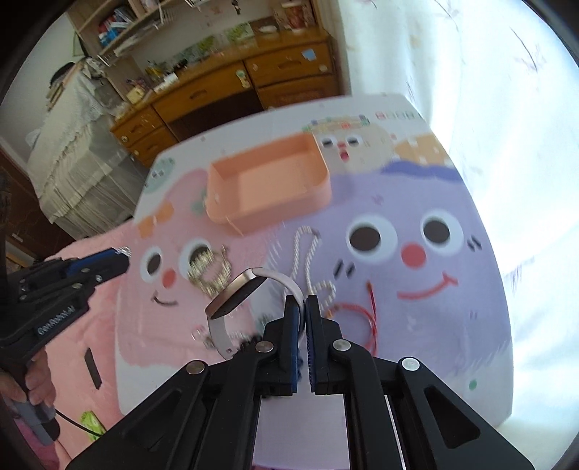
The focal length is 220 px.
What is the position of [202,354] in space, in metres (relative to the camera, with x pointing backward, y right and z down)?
(-0.258, -0.132, 0.145)

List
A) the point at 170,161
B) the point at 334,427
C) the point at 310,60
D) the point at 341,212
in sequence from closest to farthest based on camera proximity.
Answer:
the point at 334,427
the point at 341,212
the point at 170,161
the point at 310,60

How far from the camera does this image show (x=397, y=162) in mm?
312

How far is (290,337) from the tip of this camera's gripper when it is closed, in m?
0.048

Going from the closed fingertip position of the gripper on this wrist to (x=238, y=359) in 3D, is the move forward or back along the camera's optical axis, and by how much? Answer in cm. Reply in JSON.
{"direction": "back", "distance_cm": 6.3}

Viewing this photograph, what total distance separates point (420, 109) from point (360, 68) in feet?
0.692

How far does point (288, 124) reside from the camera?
1.336 ft

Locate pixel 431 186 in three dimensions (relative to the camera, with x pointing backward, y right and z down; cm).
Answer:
(-28.2, 19.9, -9.3)

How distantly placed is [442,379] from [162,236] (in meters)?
0.491

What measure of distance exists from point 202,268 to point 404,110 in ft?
1.611

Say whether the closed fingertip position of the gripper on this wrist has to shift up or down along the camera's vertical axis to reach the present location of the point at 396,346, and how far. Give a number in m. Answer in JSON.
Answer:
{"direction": "down", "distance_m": 0.073}

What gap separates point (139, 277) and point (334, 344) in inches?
16.24

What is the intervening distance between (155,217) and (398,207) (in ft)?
1.476

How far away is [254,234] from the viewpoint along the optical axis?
0.314 metres

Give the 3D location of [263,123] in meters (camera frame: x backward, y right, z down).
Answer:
(-0.429, -0.079, -0.274)

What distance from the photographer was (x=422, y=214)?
26.9 centimetres

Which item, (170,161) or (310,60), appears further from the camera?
(310,60)

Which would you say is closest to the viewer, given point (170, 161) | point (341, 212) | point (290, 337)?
point (290, 337)

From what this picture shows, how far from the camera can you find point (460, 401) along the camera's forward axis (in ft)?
0.132

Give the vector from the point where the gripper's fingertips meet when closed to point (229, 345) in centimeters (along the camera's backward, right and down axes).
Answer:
(-0.6, -4.9, 2.9)

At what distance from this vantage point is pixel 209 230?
0.336 meters

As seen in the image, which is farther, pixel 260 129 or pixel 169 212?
pixel 260 129

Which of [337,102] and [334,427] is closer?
[334,427]

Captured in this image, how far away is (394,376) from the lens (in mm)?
61

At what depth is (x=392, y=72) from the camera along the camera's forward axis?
1.274 ft

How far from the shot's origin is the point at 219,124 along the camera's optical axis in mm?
1048

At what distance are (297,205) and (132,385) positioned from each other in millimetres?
424
